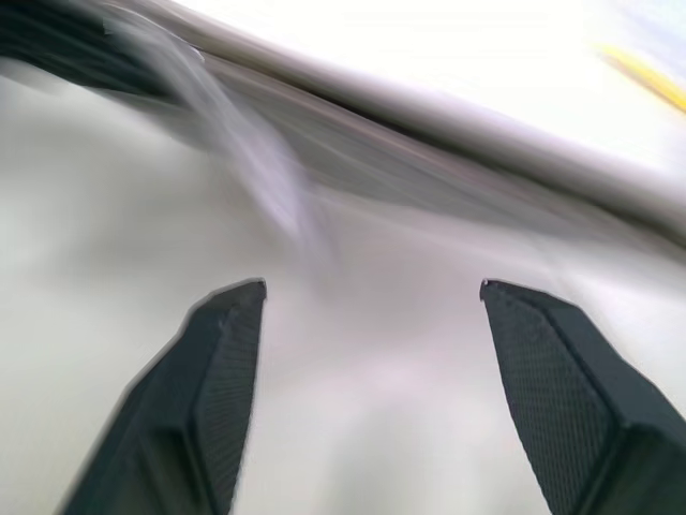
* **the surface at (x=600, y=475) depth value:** 6.0cm
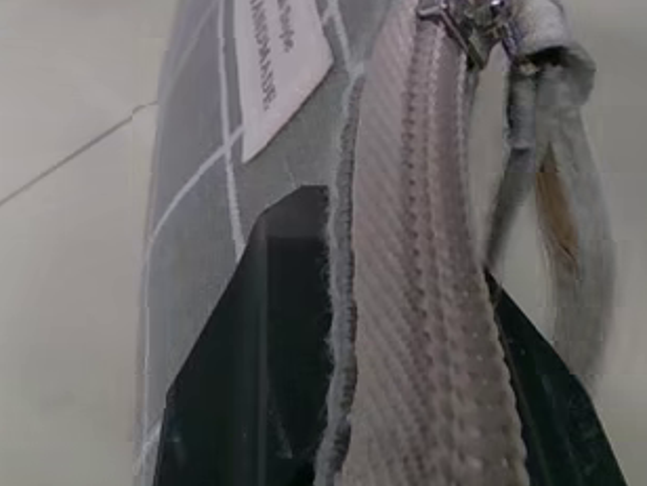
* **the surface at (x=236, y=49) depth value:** 13.7cm
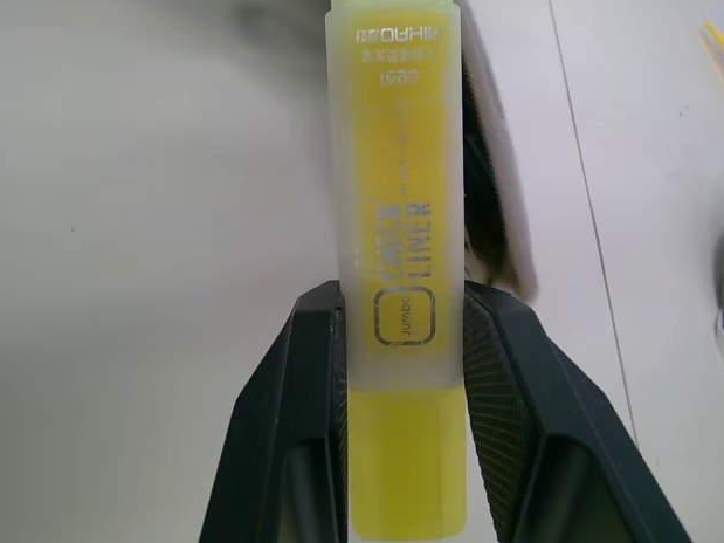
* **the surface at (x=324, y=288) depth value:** 9.4cm
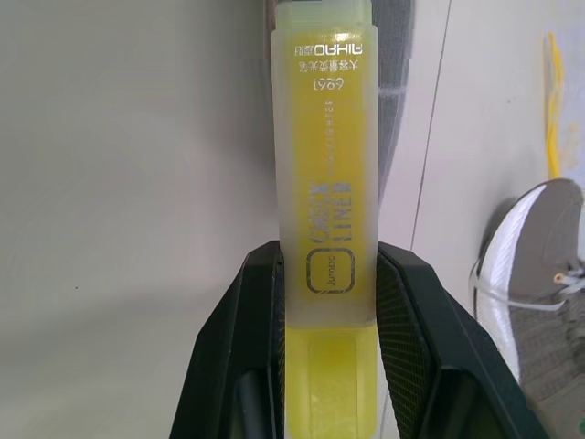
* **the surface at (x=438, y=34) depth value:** 25.0cm
